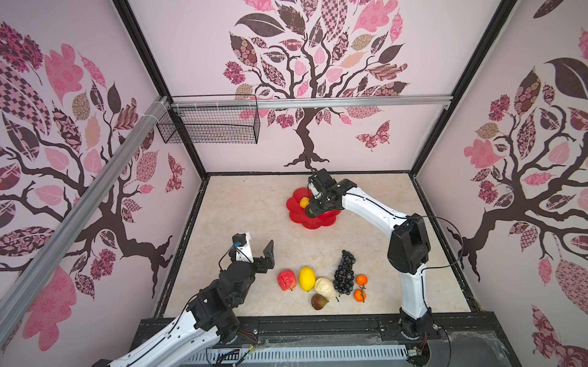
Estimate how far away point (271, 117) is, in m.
1.030
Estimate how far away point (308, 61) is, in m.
0.842
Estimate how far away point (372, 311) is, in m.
0.793
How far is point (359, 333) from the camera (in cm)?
75.1
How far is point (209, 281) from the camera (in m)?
0.580
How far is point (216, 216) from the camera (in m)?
1.058
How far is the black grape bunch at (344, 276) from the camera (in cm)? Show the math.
Physical span ≈ 12.6 cm
Edge pixels: (343, 293), (345, 258)
Apparent span = √((345 - 343)² + (293 - 258)²) = 35 px
Focal length ≈ 220 px
Distance from the camera = focal length · physical span / apparent span = 220 · 12.6 / 35 = 79.2 cm
